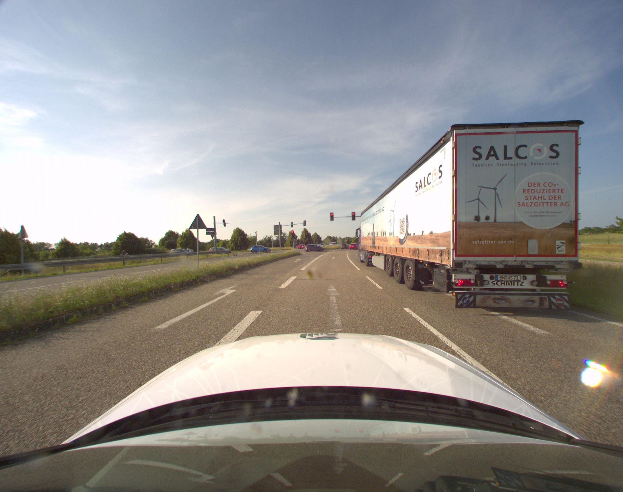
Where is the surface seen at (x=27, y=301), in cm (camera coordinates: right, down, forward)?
(-572, 112, 462)

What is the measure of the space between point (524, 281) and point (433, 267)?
2.32 metres

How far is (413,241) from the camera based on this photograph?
720 cm

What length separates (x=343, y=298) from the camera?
21.5ft

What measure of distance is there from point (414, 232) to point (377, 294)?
7.12ft

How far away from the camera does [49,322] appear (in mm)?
4413

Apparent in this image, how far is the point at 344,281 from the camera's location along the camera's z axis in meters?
9.62

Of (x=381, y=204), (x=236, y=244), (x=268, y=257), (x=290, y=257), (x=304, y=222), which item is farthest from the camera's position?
(x=236, y=244)

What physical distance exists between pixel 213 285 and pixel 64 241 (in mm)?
85307

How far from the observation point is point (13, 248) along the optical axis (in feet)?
79.7

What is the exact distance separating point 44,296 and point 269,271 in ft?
29.4

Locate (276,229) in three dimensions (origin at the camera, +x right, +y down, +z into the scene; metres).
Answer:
(-10.68, -3.92, 62.50)

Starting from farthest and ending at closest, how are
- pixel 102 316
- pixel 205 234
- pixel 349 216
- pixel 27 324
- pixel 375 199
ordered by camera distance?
1. pixel 205 234
2. pixel 349 216
3. pixel 375 199
4. pixel 102 316
5. pixel 27 324

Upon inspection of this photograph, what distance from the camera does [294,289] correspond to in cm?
793

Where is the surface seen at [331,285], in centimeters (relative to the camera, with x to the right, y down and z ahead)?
(56, 150, 854)

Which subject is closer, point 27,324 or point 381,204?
point 27,324

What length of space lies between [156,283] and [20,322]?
3564 mm

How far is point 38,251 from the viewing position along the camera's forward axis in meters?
35.7

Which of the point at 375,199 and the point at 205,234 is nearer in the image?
the point at 375,199

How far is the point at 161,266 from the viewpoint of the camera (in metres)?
18.1

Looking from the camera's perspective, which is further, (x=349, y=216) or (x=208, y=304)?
(x=349, y=216)

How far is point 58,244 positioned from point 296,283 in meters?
88.2

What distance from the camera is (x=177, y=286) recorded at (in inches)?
325
